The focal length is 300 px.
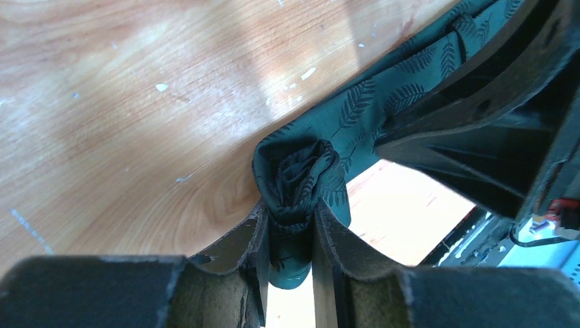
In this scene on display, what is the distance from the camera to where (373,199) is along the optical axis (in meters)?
0.211

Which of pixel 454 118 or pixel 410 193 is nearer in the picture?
pixel 454 118

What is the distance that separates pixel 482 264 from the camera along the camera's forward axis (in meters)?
0.356

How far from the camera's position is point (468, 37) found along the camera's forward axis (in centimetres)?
19.1

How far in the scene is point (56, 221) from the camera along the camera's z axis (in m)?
0.110

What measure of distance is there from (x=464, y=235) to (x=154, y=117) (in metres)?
0.325

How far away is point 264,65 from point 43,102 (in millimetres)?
84

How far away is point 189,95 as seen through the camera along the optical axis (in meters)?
0.123

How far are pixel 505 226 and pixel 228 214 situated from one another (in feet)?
1.220

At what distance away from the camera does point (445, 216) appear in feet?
0.913

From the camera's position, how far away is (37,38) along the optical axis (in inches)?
3.65

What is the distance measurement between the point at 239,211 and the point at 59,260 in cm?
11.9

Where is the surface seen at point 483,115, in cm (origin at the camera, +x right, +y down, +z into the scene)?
(6.6, -1.8, 10.2)

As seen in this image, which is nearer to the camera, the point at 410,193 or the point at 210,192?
the point at 210,192

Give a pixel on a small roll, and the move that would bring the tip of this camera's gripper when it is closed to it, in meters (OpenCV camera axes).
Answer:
(301,174), offset (0.004, -0.014, -0.006)

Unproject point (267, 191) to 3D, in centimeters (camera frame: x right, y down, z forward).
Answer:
(-1.3, 1.1, 13.3)

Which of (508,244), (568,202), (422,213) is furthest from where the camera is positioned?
(508,244)

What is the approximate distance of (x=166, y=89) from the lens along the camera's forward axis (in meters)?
0.117
